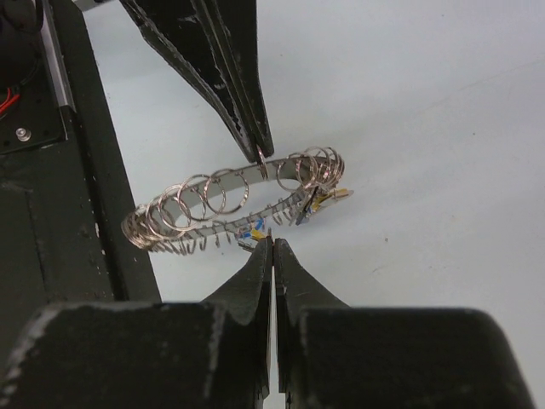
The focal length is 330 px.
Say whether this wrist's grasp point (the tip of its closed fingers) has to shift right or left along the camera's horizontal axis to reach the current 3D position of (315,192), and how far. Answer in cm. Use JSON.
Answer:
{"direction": "right", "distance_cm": 2.5}

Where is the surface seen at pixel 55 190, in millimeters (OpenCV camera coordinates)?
(-232, -17, 347)

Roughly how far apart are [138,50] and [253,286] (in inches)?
15.90

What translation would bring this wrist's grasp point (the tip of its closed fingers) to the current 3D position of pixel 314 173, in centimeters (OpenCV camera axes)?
(2.3, -3.6, 3.9)

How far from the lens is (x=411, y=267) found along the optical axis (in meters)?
0.36

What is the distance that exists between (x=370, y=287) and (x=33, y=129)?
0.40 m

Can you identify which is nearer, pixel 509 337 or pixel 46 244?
pixel 46 244

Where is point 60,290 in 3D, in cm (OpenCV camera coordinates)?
(-21.3, 8.3, 32.4)

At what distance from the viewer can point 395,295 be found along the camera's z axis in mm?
357

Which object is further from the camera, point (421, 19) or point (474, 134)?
point (421, 19)

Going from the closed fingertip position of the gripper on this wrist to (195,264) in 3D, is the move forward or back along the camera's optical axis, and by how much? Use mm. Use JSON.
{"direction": "forward", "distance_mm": 195}

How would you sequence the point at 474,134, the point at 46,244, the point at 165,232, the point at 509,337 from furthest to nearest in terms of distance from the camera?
1. the point at 474,134
2. the point at 509,337
3. the point at 46,244
4. the point at 165,232

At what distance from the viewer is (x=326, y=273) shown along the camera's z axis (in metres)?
0.35

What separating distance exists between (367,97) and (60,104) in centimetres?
35.7

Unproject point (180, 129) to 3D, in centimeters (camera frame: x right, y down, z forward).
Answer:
(-10.9, -8.7, 37.8)

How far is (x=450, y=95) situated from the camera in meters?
0.42

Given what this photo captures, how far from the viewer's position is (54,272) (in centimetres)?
32.8

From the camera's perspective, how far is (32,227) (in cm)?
33.6

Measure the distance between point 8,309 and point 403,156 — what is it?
44.6 cm

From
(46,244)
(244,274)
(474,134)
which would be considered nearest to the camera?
(244,274)

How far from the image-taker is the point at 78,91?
38.5 cm

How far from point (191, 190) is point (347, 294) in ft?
0.79

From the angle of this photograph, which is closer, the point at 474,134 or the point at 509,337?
the point at 509,337

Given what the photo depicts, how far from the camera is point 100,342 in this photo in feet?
0.10

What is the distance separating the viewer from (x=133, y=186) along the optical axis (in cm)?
35.8

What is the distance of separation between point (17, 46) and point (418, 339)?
46.4cm

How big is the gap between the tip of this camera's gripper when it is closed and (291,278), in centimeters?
5.4
